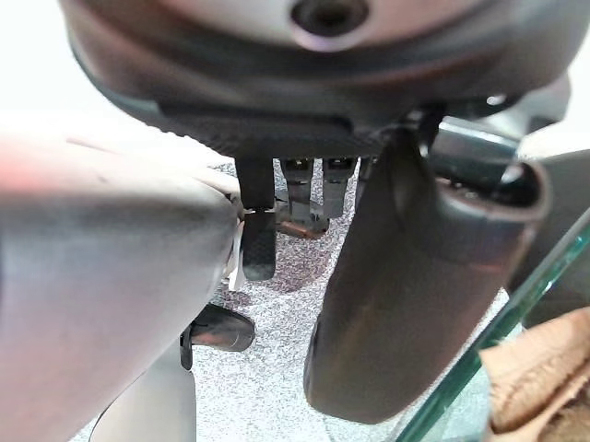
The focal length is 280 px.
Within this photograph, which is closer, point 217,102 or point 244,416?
point 217,102

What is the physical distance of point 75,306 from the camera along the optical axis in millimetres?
66

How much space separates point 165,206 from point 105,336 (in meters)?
0.04

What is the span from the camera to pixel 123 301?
77 millimetres

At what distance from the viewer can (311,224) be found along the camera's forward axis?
493 millimetres

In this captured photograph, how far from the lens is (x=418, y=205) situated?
5.5cm

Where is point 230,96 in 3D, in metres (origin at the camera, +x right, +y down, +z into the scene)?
(-0.016, -0.027, 0.055)

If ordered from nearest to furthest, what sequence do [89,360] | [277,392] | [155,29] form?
1. [155,29]
2. [89,360]
3. [277,392]

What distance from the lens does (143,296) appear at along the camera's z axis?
0.08 metres

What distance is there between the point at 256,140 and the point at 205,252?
6.0cm

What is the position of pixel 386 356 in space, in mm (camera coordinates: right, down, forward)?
(20, 32, 72)

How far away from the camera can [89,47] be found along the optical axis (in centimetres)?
4.6

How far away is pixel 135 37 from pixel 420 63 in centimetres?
4.7

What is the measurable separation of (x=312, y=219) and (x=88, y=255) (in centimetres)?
42.5

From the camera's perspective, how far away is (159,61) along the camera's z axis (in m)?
0.05

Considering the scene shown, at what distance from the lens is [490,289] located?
60 mm

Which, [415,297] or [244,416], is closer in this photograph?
[415,297]
